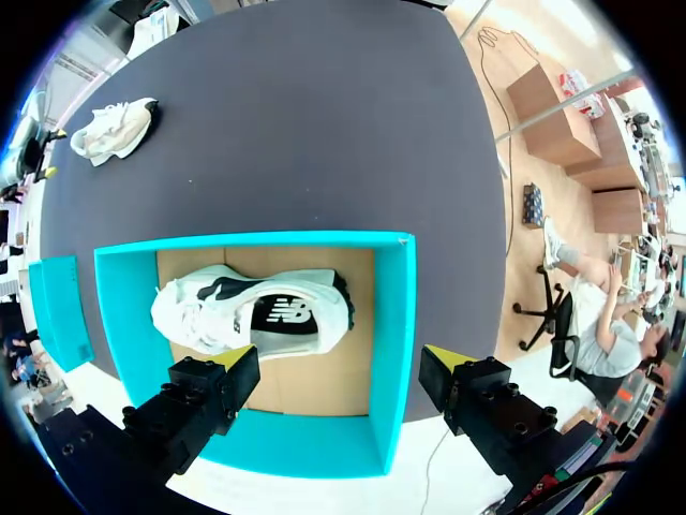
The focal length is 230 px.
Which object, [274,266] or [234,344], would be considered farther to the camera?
[274,266]

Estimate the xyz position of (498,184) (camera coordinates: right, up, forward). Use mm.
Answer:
(275, 137, 307)

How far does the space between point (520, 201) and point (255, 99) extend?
1.524 meters

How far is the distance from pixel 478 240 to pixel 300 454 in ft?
1.374

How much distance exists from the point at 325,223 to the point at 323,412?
0.304m

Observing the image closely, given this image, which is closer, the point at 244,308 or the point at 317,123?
the point at 244,308

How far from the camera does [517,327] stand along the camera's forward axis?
1134 millimetres

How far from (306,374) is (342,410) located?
9.4cm

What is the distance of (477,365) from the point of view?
0.232ft

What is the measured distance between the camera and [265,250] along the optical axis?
0.297 meters

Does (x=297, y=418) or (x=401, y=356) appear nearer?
(x=401, y=356)

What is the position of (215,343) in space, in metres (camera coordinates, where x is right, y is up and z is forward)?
(-0.139, -0.090, 0.214)

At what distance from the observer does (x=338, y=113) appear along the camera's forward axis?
0.289 m

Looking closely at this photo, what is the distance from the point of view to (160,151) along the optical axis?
0.279 meters

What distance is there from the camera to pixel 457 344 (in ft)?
1.070

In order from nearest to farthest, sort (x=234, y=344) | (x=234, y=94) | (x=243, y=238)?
(x=243, y=238)
(x=234, y=344)
(x=234, y=94)

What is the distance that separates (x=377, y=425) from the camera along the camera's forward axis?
258 millimetres

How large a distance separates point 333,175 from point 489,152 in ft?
0.920

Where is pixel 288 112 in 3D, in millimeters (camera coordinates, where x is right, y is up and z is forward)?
(-80, 231, 286)

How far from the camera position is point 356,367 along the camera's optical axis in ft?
1.041

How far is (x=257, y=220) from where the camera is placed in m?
0.298

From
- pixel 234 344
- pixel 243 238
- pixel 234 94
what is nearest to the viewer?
pixel 243 238

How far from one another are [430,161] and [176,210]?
0.408 metres
